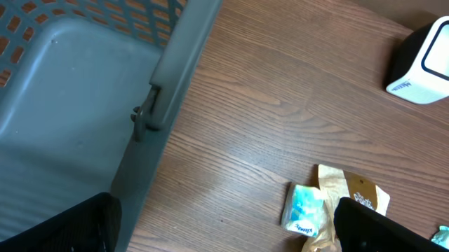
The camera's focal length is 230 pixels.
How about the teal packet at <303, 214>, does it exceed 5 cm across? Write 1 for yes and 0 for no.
1
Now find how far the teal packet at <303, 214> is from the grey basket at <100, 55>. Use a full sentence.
The estimated distance from the teal packet at <303, 214> to the grey basket at <100, 55> is 39.8 cm.
